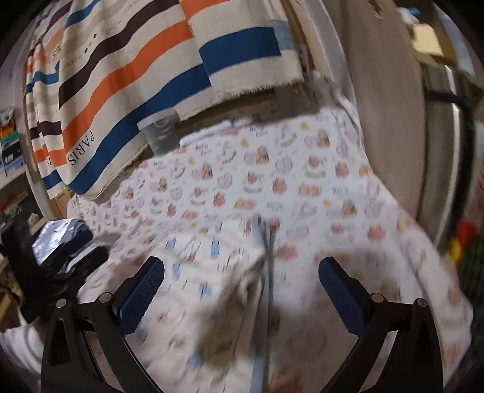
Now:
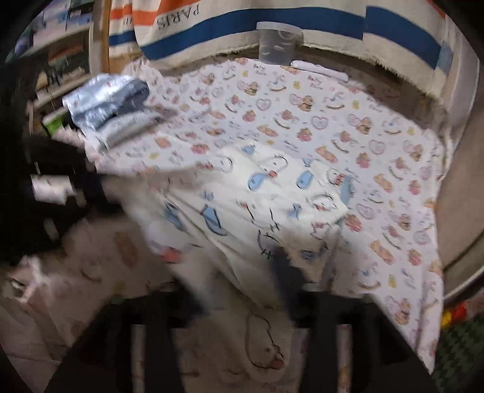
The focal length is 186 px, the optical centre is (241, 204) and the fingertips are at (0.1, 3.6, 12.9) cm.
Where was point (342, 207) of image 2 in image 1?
[253, 253]
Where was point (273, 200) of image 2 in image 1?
[184, 289]
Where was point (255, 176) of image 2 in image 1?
[174, 269]
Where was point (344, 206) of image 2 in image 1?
[256, 250]
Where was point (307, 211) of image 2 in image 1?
[215, 282]
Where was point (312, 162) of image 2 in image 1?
[222, 226]
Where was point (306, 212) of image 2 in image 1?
[215, 283]
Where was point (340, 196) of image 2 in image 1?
[253, 241]
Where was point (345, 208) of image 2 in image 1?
[257, 250]
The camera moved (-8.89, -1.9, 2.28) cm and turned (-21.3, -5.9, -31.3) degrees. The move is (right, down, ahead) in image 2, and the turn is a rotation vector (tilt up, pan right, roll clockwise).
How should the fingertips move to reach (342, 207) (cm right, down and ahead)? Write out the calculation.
Match in image 1: (253, 253)
Lens distortion: too large to triangulate
Depth by eye ≈ 19.2 cm
Right of the camera ≈ 11.6 cm
Down from the camera ≈ 0.4 cm
Offset = (right, down, depth) - fingertips = (11.6, 0.4, 19.2) - (0.1, 3.6, 12.9) = (11.5, -3.2, 6.3) cm
Between the fingers? no
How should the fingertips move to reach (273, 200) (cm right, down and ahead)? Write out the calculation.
Match in image 1: (184, 289)
Lens distortion: too large to triangulate
Depth by eye ≈ 19.8 cm
Right of the camera = (x - centre x) × depth / focal length = (273 - 241) × 19.8 / 186 = 3.4 cm
Down from the camera = (y - centre y) × depth / focal length = (200 - 204) × 19.8 / 186 = -0.4 cm
Offset = (right, down, depth) - fingertips = (3.4, -0.4, 19.8) - (0.1, 3.6, 12.9) = (3.3, -4.0, 6.9) cm
Between the fingers? no
